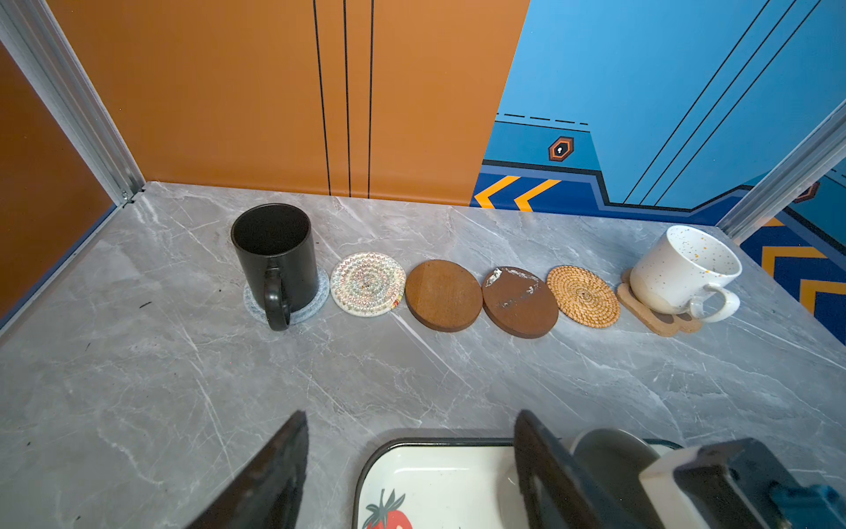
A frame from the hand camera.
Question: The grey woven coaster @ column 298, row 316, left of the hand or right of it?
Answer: left

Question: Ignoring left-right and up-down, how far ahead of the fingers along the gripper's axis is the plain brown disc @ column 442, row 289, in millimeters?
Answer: about 290 millimeters

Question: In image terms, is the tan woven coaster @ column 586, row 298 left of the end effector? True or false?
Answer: false

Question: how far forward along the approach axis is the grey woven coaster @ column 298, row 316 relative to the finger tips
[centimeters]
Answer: about 23.7 centimeters

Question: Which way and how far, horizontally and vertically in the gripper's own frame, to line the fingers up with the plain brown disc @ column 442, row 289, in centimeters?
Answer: right: 4.5 centimeters and down: 13.2 centimeters

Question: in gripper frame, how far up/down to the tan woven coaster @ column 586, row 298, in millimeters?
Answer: down: 160 millimeters

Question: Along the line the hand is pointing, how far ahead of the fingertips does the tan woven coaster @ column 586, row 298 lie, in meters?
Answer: about 0.307 meters

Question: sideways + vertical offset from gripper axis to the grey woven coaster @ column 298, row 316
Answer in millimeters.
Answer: left: 137 millimeters and down: 135 millimeters

